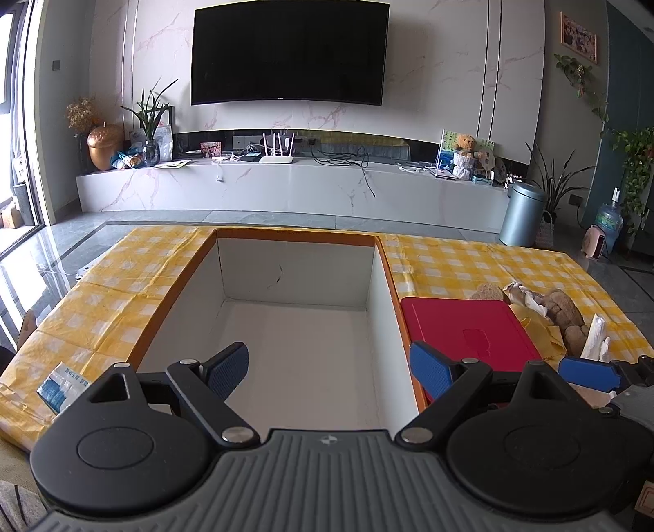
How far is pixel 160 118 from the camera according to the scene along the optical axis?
64.27 inches

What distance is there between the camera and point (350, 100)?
1.602 metres

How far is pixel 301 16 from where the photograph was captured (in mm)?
1316

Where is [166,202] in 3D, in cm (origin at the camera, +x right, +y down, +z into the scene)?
(-107.8, -47.2, 180.8)

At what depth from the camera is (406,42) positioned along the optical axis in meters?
1.455

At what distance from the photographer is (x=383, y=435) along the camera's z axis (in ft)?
0.199

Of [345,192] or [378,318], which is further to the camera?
[345,192]

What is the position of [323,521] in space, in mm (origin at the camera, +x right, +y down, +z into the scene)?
(-1, 41, 39)

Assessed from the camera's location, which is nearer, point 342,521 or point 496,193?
point 342,521

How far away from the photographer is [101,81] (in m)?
1.518

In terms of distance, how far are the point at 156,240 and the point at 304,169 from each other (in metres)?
1.244

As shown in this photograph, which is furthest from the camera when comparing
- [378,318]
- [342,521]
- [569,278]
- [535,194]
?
[535,194]

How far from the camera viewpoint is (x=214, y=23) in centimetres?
131.8

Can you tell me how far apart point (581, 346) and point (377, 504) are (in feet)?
1.423

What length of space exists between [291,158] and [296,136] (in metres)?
0.199

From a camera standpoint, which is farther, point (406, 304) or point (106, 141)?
point (106, 141)

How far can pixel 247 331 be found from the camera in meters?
0.381

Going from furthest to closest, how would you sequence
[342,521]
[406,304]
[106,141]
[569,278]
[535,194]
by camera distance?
[106,141] → [535,194] → [569,278] → [406,304] → [342,521]

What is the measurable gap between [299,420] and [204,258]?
21.2cm

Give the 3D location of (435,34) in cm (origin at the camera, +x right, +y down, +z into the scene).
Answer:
(67.5, -150.8, 140.2)

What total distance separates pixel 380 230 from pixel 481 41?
1.496 m

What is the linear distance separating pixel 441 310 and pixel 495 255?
18.43 inches

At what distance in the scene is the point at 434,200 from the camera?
175.6cm
